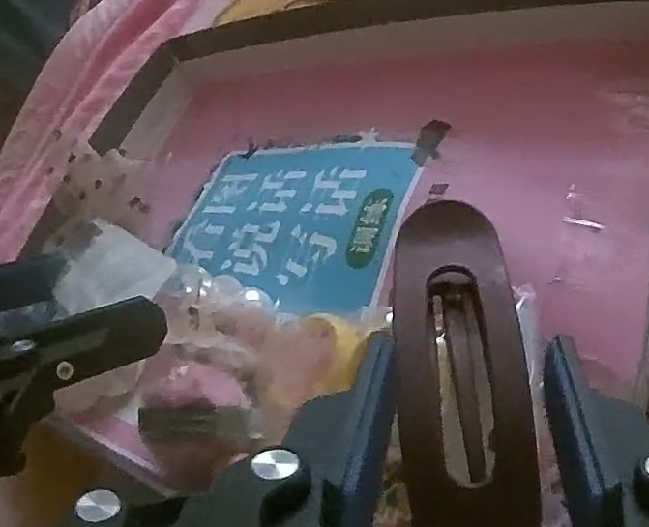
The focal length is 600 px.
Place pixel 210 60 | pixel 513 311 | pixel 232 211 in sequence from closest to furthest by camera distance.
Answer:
pixel 513 311, pixel 232 211, pixel 210 60

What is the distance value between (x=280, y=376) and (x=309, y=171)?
0.331ft

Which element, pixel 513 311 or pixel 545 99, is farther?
pixel 545 99

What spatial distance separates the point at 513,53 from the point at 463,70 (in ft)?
0.08

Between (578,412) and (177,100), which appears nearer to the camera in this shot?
(578,412)

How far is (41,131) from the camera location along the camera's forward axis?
0.49 metres

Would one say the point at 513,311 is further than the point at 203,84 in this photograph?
No

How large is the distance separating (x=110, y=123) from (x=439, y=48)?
0.658 ft

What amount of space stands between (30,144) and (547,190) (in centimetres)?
46.0

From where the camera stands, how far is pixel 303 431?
0.10 metres

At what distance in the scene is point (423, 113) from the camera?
25.0cm

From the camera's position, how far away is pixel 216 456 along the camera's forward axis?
0.579 feet

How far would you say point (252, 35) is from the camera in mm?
320

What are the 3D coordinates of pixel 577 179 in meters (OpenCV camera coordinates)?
(0.088, -0.029, 0.192)

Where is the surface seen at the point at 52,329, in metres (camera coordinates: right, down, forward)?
(-0.078, 0.020, 0.156)

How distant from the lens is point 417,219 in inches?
7.02

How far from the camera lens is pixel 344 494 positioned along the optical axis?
0.08 m

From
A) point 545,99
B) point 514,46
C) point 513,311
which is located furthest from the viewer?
point 514,46

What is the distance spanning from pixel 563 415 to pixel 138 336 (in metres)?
0.13

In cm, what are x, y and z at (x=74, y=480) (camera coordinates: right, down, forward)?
(-11.8, 9.8, 24.2)

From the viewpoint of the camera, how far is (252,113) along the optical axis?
32.0cm

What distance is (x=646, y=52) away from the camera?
20.1 cm

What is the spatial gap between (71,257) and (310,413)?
0.18 meters
